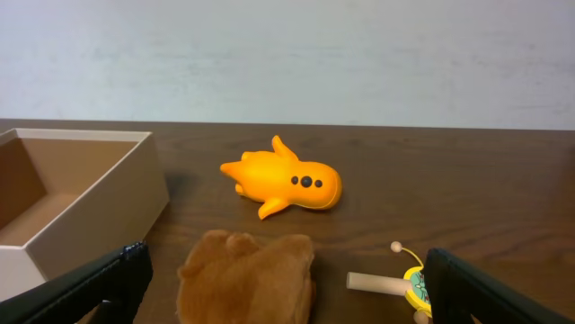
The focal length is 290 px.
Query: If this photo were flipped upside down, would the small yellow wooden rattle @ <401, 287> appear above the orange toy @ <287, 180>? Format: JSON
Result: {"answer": "yes"}
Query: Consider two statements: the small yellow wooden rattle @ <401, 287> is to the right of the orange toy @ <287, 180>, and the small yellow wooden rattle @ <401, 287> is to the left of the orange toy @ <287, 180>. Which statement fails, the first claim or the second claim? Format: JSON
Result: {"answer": "the second claim"}
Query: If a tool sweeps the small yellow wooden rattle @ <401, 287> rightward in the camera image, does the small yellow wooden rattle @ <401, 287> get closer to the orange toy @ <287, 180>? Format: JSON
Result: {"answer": "no"}
